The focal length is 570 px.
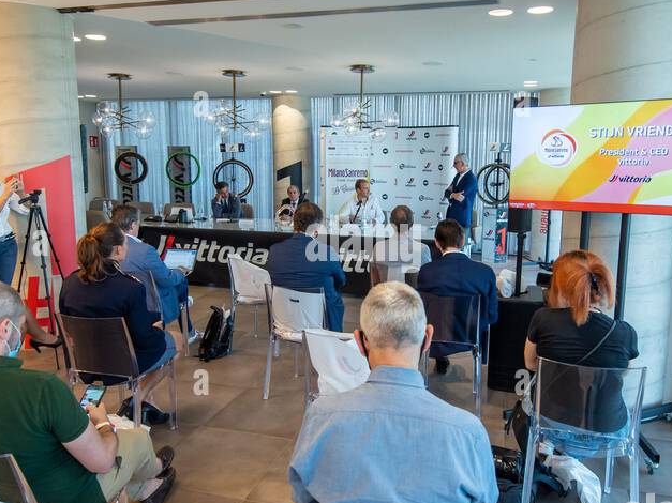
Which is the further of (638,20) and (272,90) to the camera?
(272,90)

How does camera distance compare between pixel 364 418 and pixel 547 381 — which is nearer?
pixel 364 418

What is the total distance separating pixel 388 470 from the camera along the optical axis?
132 centimetres

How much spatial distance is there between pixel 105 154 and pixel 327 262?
12.4 metres

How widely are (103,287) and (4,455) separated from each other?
5.40 feet

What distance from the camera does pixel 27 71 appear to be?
5.23 metres

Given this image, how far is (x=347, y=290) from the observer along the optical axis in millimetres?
7368

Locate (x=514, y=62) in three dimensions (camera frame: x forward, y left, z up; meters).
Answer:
(8.14, -2.55, 2.62)

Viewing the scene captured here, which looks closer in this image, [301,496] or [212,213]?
[301,496]

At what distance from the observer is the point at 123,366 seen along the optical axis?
3.16 m

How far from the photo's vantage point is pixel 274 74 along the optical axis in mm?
9526

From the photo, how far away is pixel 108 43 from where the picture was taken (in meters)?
7.23

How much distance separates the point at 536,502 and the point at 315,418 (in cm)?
185

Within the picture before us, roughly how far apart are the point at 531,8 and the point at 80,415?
4980 mm

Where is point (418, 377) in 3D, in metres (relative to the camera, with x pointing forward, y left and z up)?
(1.44, -0.22, -0.33)

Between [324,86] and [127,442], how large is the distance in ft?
31.8

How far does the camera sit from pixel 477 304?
3628mm

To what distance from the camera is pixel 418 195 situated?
909 centimetres

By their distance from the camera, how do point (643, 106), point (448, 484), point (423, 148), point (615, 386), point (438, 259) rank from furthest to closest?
point (423, 148), point (438, 259), point (643, 106), point (615, 386), point (448, 484)

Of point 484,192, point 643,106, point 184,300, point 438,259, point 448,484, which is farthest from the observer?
point 484,192

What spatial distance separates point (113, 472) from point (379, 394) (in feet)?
3.89

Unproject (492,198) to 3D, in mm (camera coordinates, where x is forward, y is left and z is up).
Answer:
(10714, -2984, 953)

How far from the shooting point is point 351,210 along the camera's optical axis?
27.2 feet
